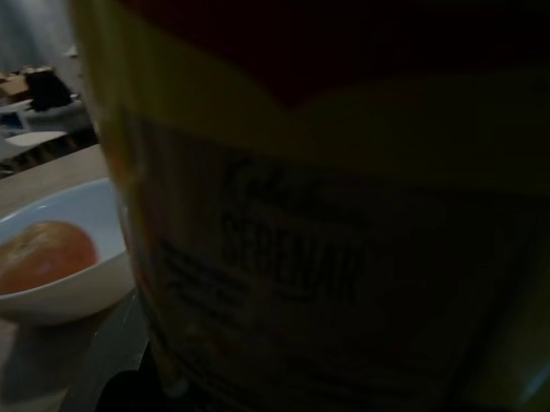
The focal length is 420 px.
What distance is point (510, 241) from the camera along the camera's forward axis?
4.9 centimetres

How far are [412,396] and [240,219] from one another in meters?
0.037

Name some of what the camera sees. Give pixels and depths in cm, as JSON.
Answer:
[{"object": "orange fruit", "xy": [45, 263], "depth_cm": 27.8}]

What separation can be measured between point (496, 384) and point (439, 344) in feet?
0.040

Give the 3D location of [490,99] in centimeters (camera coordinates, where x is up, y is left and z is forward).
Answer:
(1.1, -2.2, 4.3)

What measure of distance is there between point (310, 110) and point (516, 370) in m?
0.047

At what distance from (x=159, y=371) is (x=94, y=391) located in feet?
0.035

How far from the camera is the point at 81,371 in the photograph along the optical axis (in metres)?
0.067

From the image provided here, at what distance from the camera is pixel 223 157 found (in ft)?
0.173

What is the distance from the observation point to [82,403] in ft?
0.205

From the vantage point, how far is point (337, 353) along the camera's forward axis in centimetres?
6.1

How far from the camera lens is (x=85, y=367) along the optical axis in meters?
0.067

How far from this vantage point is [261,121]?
1.93 inches

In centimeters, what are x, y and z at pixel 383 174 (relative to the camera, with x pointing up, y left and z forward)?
(0.3, -1.2, 4.8)

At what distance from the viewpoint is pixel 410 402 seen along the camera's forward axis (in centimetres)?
6.3
